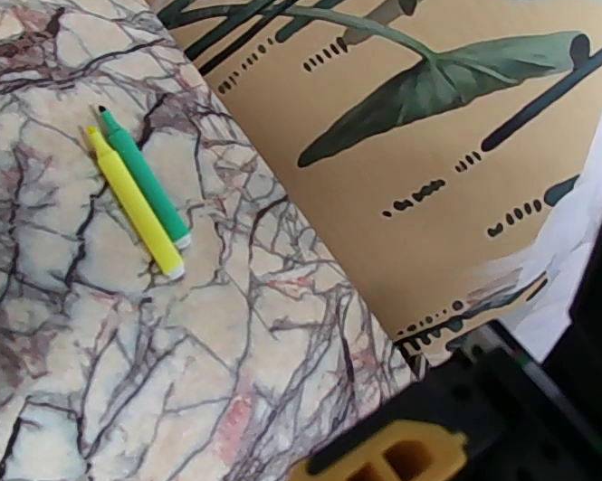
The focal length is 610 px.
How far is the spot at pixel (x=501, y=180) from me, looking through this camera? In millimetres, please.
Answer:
659
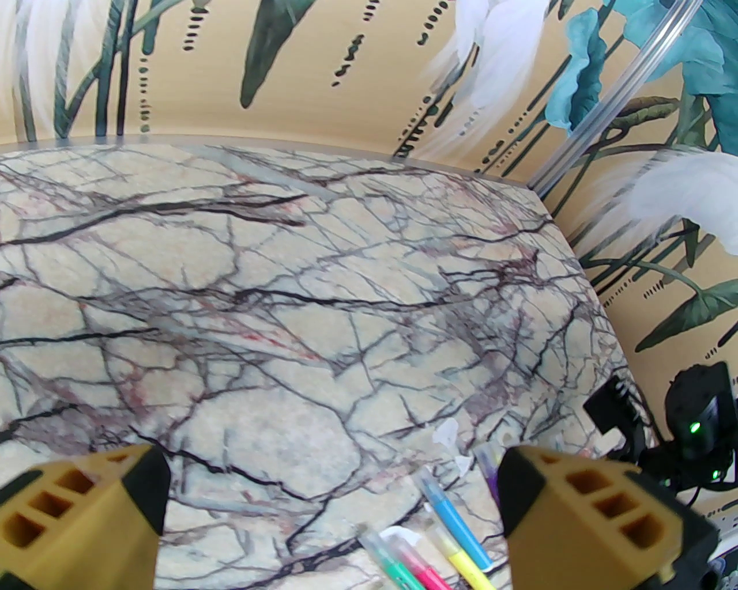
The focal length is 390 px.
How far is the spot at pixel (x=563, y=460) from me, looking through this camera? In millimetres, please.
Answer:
72
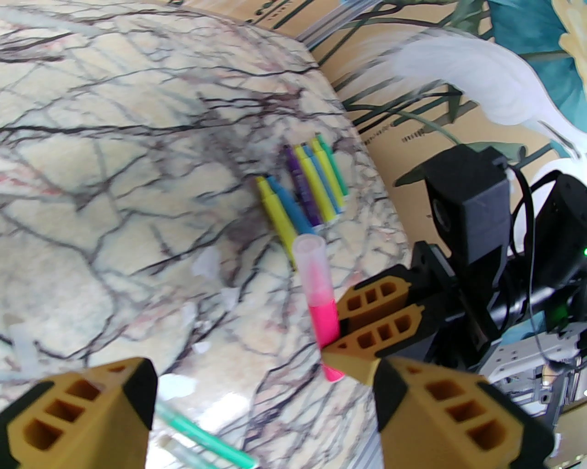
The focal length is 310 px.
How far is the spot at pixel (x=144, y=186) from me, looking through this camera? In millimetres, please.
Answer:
246
